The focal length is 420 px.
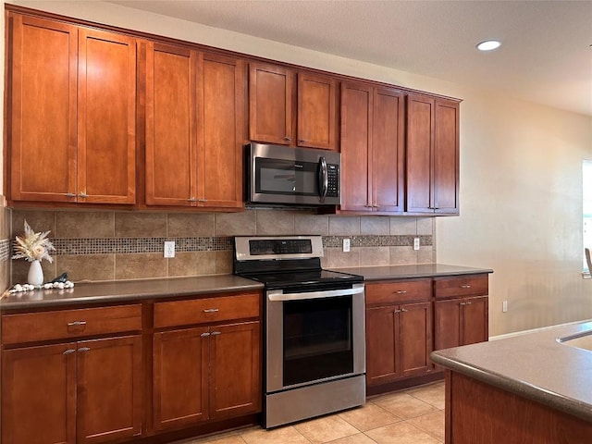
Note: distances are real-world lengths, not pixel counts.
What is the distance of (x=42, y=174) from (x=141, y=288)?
2.71ft

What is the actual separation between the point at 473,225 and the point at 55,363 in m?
3.92

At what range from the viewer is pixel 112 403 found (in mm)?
2256

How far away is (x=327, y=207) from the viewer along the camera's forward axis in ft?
10.9

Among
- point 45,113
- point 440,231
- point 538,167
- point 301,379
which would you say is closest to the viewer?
point 45,113

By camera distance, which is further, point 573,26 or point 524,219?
point 524,219

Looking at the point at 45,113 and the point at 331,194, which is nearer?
the point at 45,113

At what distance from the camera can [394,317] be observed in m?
3.21

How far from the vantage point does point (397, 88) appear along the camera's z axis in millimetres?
3568

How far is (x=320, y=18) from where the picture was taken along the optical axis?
2.97 metres

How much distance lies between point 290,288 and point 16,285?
159cm

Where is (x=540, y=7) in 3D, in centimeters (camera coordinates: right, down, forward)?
(161, -141, 279)

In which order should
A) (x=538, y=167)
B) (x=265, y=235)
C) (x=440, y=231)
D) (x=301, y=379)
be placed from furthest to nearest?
1. (x=538, y=167)
2. (x=440, y=231)
3. (x=265, y=235)
4. (x=301, y=379)

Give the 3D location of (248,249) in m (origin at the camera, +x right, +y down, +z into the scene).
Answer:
(-0.35, 0.20, 3.13)

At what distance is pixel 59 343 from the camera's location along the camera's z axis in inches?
83.7

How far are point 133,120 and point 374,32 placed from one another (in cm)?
188

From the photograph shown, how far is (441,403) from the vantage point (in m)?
3.11

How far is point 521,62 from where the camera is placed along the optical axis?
3.76 m

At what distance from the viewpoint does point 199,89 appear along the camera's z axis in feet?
8.99

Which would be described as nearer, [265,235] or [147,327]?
[147,327]

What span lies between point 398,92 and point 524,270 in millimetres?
2735

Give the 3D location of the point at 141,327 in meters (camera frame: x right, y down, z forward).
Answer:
(-0.85, 0.58, 2.33)

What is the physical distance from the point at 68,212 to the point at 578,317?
5806 millimetres
